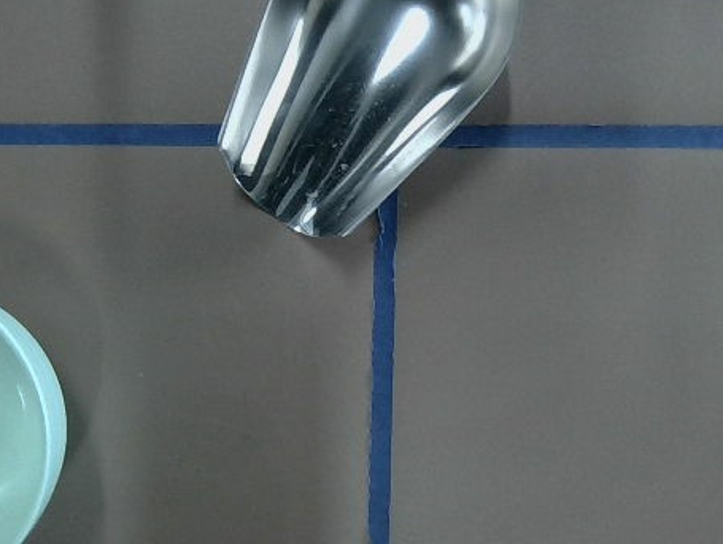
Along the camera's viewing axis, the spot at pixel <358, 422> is 33 cm out.
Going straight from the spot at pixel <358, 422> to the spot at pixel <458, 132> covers 14 cm.
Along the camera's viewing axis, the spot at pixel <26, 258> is 35 cm out.
